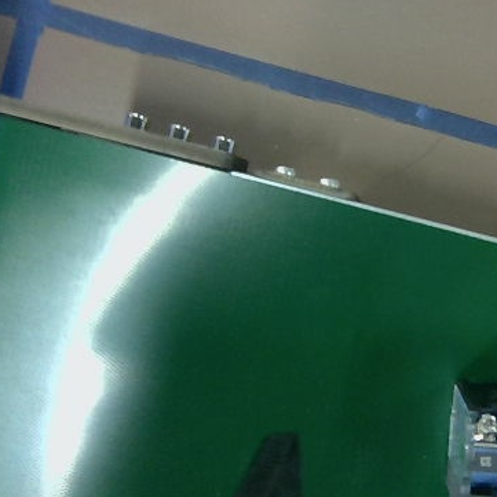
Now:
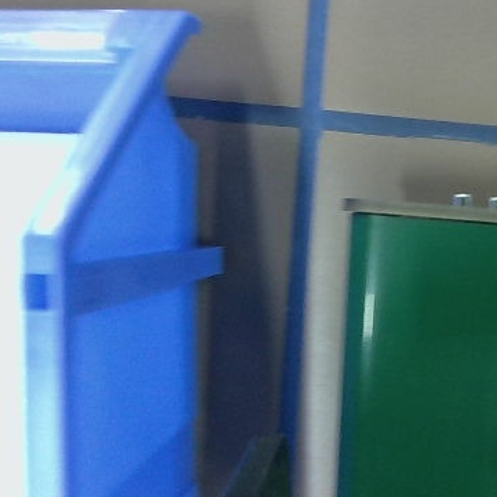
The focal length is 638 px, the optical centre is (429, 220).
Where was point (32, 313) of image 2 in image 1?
out of view
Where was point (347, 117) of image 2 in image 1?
[77, 17]
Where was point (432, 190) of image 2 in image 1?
[165, 120]
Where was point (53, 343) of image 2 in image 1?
out of view
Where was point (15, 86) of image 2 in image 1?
out of view
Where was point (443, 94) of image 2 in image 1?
[196, 11]
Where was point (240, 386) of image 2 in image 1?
out of view
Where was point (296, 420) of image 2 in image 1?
out of view
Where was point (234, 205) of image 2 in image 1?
out of view
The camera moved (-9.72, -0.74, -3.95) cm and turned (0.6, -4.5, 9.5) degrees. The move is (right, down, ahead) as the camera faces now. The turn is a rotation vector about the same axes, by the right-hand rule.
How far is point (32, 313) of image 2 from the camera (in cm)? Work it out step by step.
Match in image 1: out of view, so can't triangulate
Depth: about 18.2 cm
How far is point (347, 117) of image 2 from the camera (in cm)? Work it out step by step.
Match in image 1: (77, 17)
Lens distortion: small
Without the rotation = (77, 17) rotated by (-0.6, 4.5, -9.5) degrees = (114, 86)
Parallax in x = 114 - 347 = -233 px
Pixels from centre = 114 - 429 = -315 px
Depth = (focal length * move right - pixels from centre * move ahead) / parallax = (638 * (-9.72) - (-315) * (-3.95)) / (-233) = (-6201.36 - 1244.25) / (-233) = -7445.61 / (-233) = 32.0 cm
